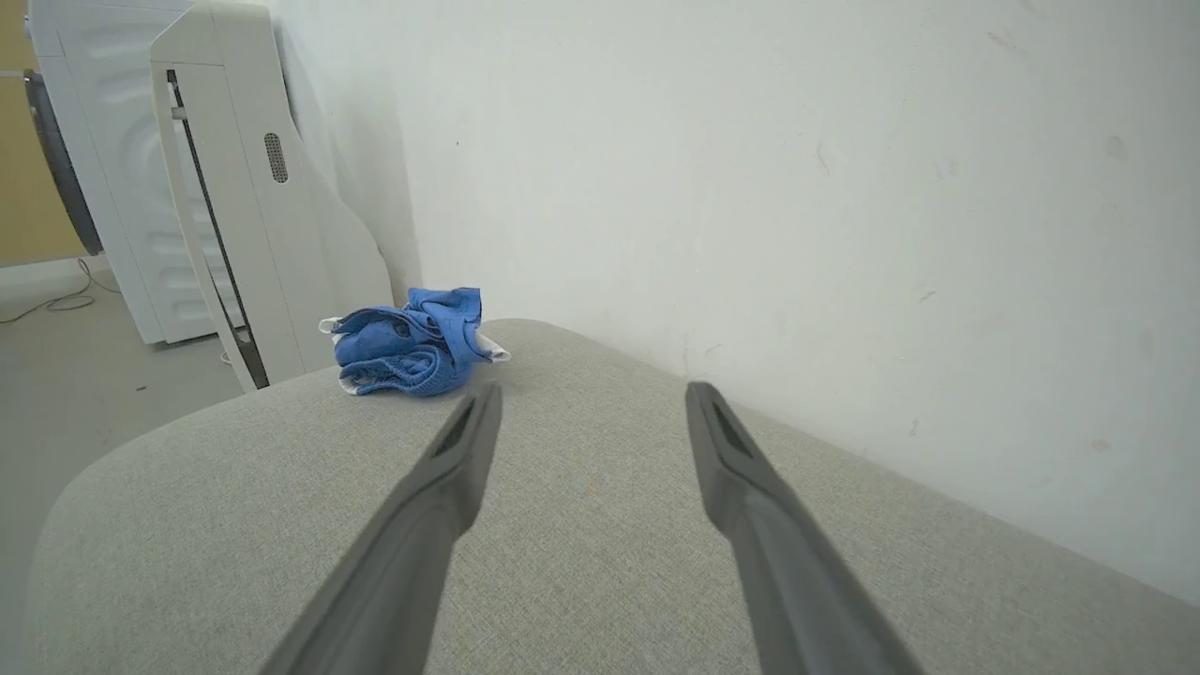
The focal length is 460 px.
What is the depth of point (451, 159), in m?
0.878
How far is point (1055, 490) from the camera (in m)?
0.379
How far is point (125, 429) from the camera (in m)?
1.088
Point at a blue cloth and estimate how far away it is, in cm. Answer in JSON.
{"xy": [406, 350], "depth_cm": 43.5}
